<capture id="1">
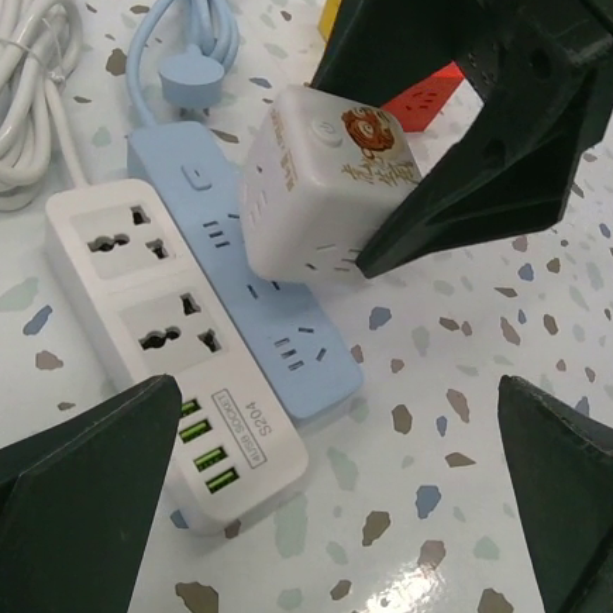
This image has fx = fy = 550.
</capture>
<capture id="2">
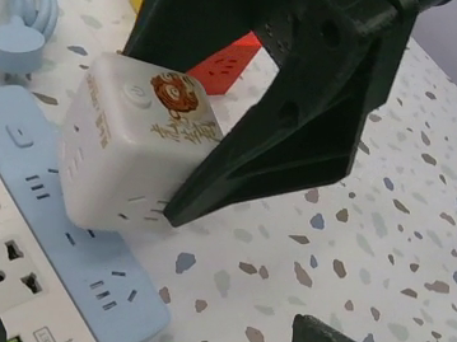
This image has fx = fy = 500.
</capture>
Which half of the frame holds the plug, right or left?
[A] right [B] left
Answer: B
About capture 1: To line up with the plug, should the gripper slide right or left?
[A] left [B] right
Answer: A
